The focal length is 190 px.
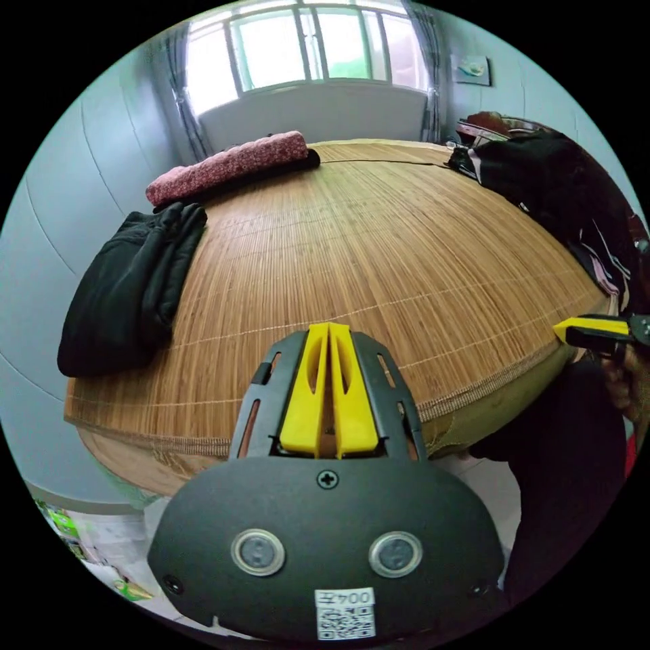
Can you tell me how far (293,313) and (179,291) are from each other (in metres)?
0.215

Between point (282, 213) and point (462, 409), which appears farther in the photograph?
point (282, 213)

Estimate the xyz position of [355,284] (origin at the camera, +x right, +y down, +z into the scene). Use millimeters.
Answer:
(34, -56, 222)

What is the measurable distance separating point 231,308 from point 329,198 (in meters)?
0.334

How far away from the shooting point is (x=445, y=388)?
14.8cm

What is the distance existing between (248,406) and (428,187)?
24.87 inches

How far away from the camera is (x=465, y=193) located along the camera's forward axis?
1.284 feet

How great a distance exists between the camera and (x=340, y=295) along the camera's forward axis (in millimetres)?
214

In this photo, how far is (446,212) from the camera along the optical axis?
0.313 m

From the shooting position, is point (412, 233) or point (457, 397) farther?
point (412, 233)

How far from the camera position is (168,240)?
0.872 feet

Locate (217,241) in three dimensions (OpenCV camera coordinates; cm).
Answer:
(-22.5, -18.4, 32.9)

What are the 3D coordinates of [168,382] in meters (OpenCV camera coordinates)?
(-0.189, 0.061, 0.175)

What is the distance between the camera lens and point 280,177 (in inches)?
20.63

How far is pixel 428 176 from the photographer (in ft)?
1.522

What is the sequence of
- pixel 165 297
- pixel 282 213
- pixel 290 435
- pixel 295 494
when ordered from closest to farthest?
pixel 295 494 → pixel 290 435 → pixel 165 297 → pixel 282 213

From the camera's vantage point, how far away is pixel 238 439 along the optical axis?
0.061 metres

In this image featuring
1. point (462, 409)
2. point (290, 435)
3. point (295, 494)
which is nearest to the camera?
point (295, 494)

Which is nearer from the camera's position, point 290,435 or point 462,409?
point 290,435

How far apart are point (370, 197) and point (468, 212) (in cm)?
24.2

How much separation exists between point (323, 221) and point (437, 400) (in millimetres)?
327

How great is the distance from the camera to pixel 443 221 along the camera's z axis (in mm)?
293

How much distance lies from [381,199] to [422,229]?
14.6 cm
